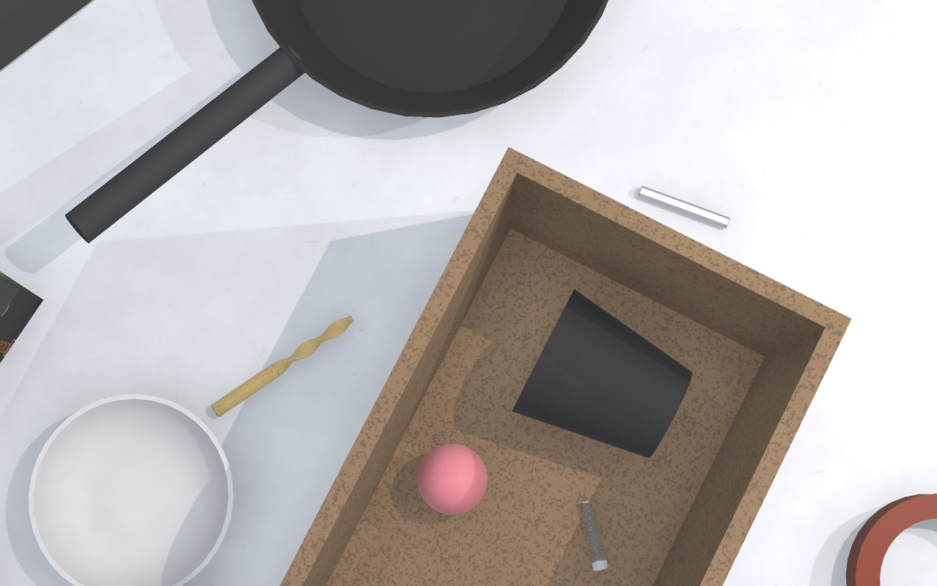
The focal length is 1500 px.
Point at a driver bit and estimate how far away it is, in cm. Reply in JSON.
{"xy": [684, 207], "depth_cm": 95.2}
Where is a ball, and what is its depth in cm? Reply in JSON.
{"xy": [452, 479], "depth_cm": 89.1}
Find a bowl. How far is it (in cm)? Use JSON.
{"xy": [130, 494], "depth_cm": 93.3}
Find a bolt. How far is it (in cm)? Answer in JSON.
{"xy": [595, 545], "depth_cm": 92.1}
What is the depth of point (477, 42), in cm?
97.0
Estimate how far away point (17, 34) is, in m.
1.928
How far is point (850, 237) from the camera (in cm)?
95.5
